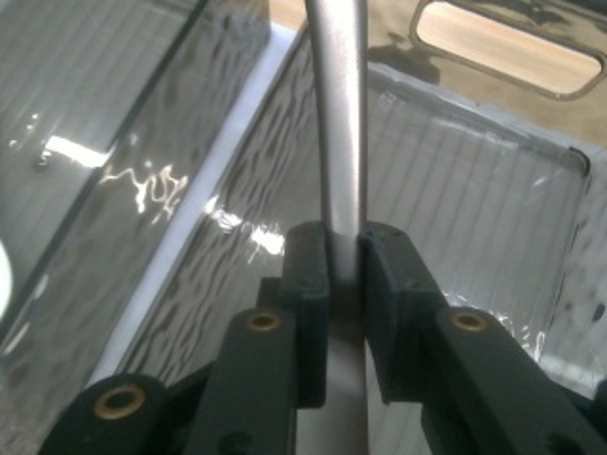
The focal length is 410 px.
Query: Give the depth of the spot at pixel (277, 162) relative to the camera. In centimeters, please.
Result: About 18.6cm from the camera.
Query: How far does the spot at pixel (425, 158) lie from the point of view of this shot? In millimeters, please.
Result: It's about 221mm away.
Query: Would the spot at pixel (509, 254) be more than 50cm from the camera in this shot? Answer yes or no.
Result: No.
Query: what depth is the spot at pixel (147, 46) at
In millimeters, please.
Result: I'd say 233mm.
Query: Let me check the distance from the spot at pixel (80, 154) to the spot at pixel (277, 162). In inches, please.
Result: It's about 4.3in.
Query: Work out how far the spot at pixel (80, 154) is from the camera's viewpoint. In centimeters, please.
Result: Around 21.5cm.
